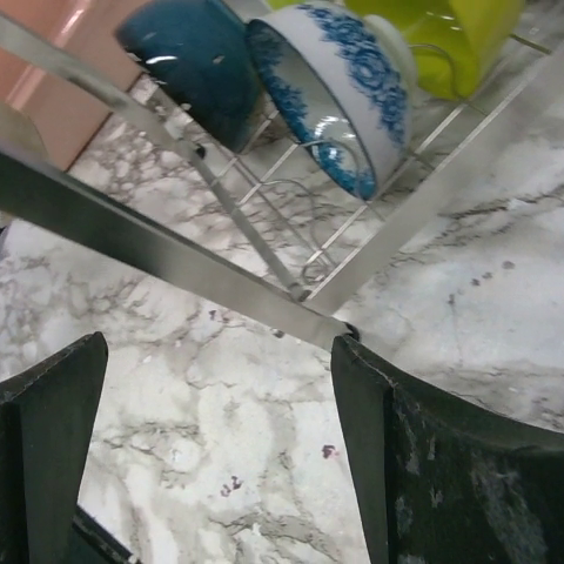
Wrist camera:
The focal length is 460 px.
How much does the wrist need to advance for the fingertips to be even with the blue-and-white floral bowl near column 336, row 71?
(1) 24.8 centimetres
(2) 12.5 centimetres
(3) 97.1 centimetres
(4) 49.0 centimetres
2
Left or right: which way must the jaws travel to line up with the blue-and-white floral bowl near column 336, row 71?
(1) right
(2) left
1
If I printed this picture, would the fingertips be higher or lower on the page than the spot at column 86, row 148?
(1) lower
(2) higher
1
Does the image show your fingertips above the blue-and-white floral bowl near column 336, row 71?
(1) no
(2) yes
1
